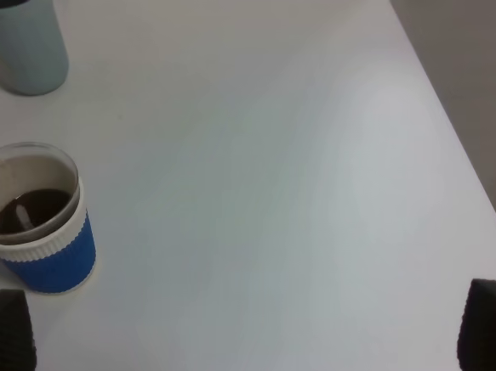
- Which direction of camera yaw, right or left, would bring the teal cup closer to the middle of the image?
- Left.
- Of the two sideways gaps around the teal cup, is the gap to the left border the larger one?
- No.
